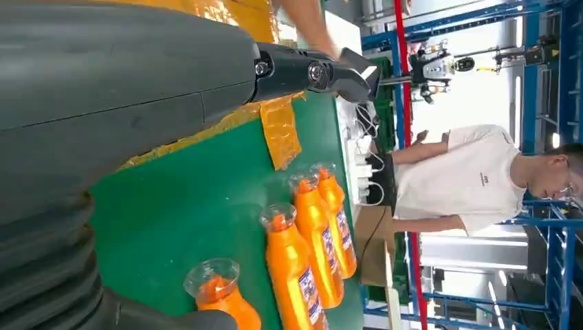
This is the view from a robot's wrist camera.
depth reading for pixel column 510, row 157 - 1.2m
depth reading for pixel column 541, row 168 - 1.2m
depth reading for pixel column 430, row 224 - 1.4m
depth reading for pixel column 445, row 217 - 1.4m
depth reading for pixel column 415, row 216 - 1.4m
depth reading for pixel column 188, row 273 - 0.3m
